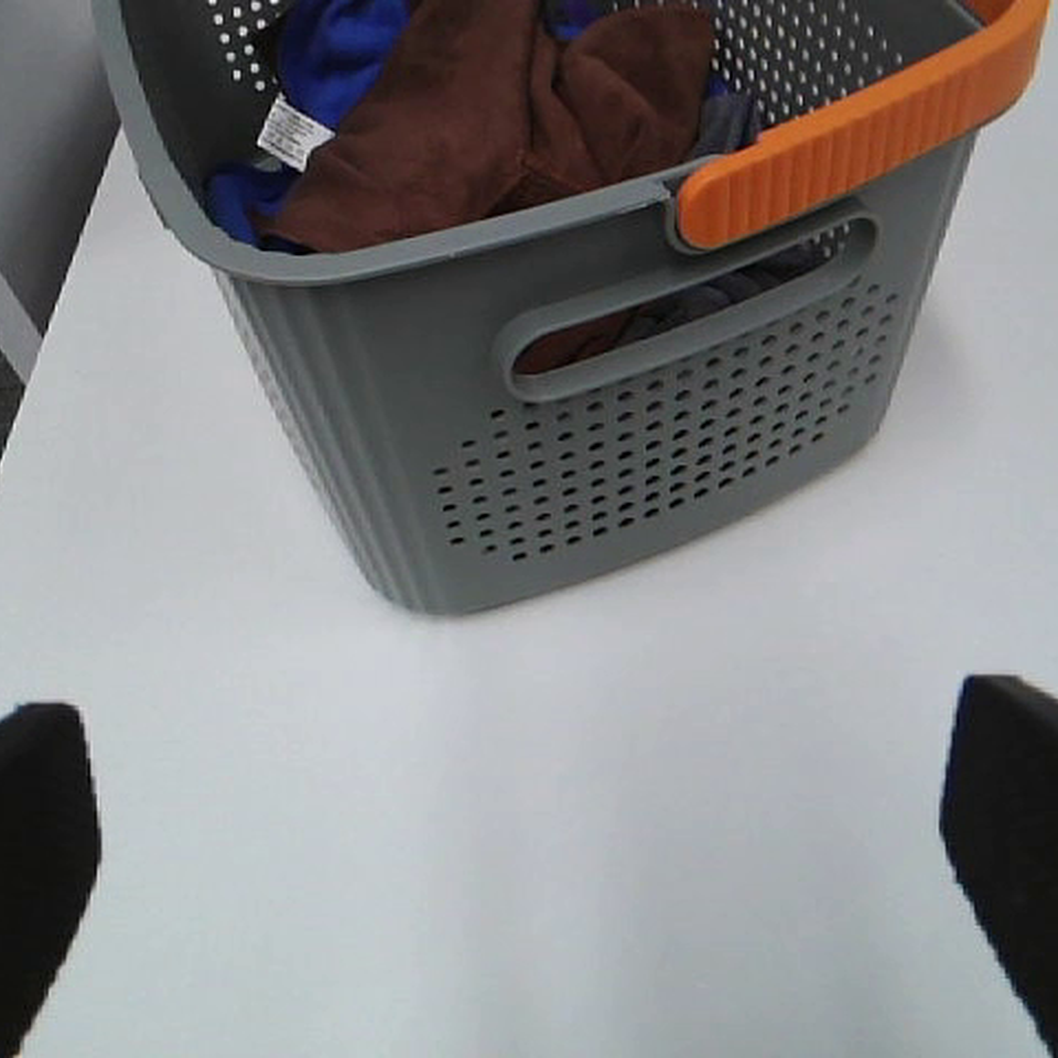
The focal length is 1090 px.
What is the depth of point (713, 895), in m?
0.353
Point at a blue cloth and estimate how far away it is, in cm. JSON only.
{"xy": [329, 47], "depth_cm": 56.4}
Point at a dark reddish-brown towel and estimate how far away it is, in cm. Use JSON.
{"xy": [494, 109], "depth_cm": 48.2}
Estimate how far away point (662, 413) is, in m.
0.359
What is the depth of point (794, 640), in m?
0.407
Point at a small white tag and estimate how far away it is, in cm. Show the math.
Pixel: (289, 131)
Edge pixels: (273, 160), (305, 115)
Span in pixels = sqrt((305 - 273)^2 + (160 - 115)^2) = 55 px
Actual span: about 2.9 cm
Depth = focal length * actual span / span in pixels = 1090 * 2.9 / 55 = 57.5 cm
